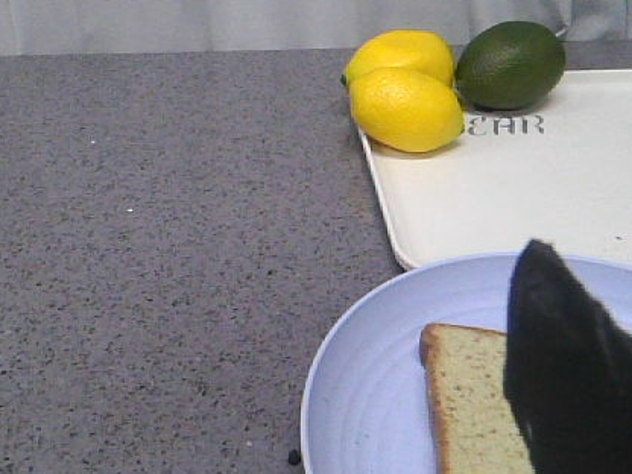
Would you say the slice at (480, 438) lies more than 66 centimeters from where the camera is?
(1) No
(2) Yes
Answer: (1) No
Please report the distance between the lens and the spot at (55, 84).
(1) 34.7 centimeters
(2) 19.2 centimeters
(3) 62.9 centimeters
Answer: (3) 62.9 centimeters
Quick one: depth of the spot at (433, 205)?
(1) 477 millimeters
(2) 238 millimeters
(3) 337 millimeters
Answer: (1) 477 millimeters
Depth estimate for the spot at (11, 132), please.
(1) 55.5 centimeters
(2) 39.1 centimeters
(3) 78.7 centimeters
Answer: (1) 55.5 centimeters
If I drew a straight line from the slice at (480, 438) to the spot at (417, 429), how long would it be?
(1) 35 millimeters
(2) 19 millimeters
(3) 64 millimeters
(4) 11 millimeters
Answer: (1) 35 millimeters
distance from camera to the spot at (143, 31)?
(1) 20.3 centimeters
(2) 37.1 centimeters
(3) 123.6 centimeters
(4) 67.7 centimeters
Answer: (4) 67.7 centimeters
